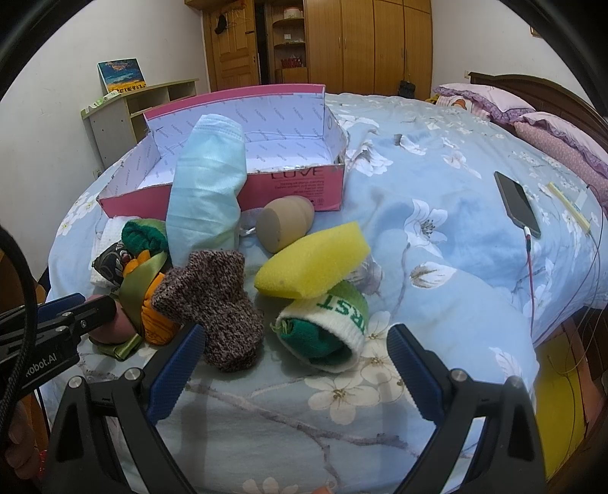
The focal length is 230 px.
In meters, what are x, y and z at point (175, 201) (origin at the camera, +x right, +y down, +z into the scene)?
(-0.093, -0.045, 0.162)

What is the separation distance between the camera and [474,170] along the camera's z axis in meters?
0.298

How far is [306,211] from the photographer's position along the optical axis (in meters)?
0.188

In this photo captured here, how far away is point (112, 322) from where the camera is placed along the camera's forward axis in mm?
126

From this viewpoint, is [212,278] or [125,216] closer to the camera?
[212,278]

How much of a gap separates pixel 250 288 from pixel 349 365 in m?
0.093

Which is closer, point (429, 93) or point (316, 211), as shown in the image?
point (316, 211)

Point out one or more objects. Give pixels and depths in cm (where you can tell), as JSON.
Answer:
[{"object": "green-white sock", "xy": [327, 331], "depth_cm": 11.8}, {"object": "brown knit sock", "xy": [217, 304], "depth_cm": 12.0}, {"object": "phone", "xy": [517, 203]}, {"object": "yellow sponge", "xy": [315, 262], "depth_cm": 12.6}]

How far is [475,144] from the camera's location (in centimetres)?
42.8

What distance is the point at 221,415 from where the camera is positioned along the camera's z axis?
0.343 feet

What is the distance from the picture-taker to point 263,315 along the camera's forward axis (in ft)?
0.518

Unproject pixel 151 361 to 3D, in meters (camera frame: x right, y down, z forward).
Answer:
(-0.054, 0.039, 0.070)

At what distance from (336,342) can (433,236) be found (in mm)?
169

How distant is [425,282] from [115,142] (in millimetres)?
1696

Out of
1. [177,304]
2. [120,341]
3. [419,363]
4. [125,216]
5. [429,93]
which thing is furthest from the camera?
[429,93]

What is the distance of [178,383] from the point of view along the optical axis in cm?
7.5

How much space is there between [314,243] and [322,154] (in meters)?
0.199

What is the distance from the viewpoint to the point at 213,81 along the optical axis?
2.540 meters
